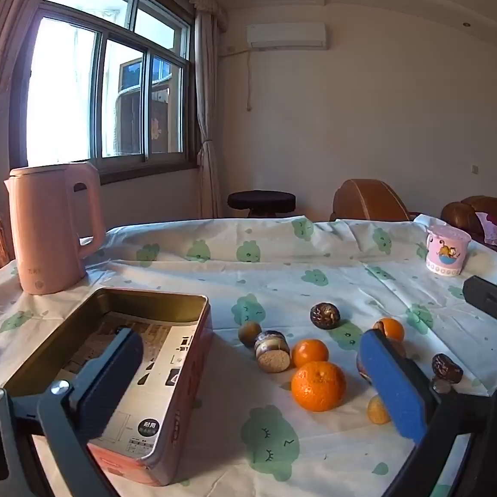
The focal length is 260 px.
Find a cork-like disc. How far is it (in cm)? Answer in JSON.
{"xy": [274, 355], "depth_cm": 23.1}
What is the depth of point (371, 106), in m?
2.05
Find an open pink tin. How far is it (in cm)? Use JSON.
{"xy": [189, 392], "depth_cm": 19.1}
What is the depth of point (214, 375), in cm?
23.4
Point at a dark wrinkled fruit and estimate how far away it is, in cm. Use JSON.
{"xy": [325, 315], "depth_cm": 29.9}
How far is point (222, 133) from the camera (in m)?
2.49
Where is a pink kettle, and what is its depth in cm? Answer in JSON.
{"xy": [52, 229], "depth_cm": 34.1}
